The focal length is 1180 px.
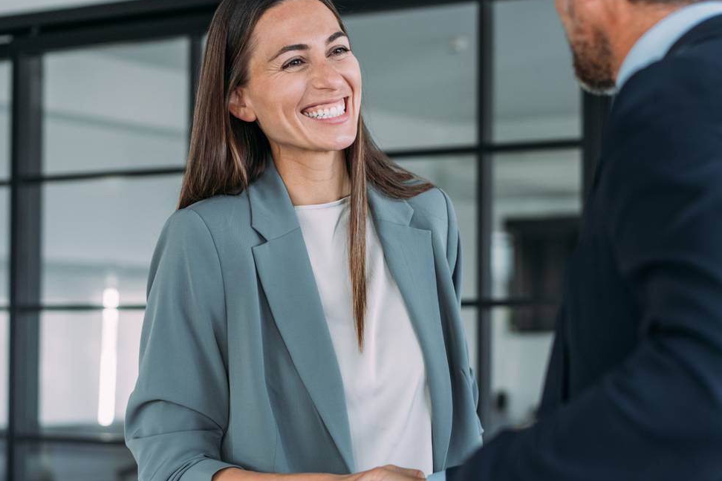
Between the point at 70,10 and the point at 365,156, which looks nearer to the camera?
the point at 365,156

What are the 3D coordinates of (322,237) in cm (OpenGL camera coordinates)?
(-5, 0, -162)

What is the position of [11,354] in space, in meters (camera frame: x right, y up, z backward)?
(-1.38, -0.45, -4.75)

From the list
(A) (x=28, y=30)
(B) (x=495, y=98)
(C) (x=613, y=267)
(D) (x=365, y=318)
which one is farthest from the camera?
(A) (x=28, y=30)

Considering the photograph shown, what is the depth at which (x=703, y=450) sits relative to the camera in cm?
85

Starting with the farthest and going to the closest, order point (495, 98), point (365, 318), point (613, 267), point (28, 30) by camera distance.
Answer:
point (28, 30) > point (495, 98) > point (365, 318) > point (613, 267)

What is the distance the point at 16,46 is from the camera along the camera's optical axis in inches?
190

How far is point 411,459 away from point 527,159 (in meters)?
2.79

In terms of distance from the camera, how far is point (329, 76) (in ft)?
5.38

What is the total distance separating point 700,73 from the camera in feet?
2.99

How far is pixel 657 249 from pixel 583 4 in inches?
11.9

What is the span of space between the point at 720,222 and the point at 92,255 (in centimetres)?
412

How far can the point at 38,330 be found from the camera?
481cm

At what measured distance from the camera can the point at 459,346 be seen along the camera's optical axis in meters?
1.60

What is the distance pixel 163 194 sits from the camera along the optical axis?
464cm

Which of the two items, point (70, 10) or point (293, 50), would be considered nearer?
point (293, 50)

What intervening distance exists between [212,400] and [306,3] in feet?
1.87

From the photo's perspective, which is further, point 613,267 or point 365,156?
point 365,156

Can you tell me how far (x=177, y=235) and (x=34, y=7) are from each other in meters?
3.47

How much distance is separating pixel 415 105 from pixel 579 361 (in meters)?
3.17

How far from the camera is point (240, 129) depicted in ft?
5.60

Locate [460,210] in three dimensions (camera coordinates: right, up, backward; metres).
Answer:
(0.28, 0.08, -3.30)

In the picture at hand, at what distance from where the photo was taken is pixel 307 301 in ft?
5.00
